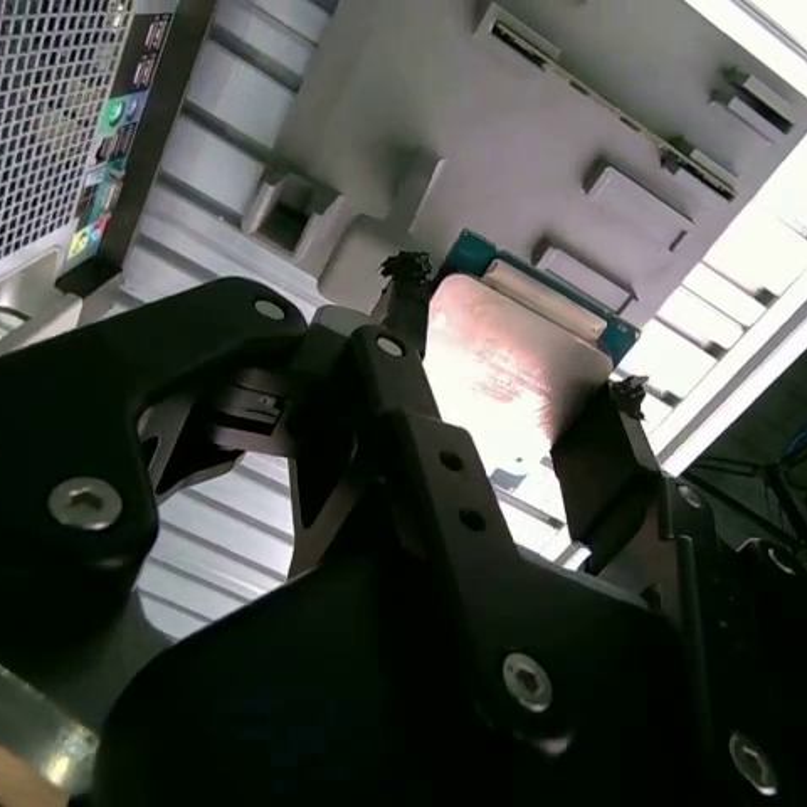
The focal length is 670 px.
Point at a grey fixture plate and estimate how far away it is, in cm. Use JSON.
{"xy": [412, 88], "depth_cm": 31.8}
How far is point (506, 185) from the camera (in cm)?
34.0
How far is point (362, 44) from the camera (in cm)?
31.0
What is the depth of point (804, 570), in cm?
11.1
